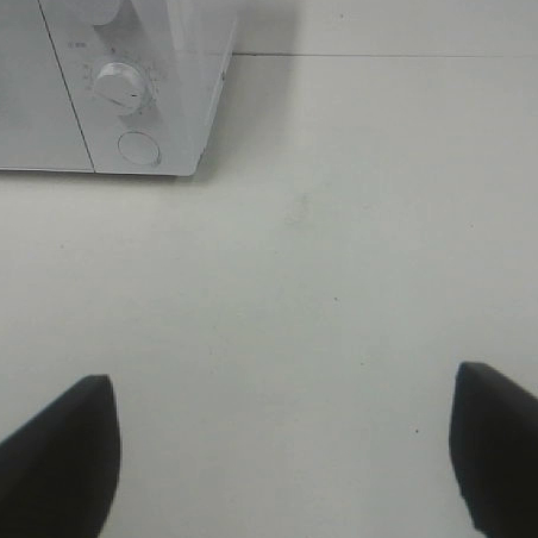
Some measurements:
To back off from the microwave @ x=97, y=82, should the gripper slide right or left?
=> Right.
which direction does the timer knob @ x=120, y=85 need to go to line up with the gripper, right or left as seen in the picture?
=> Right.
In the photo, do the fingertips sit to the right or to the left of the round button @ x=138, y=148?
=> Right.
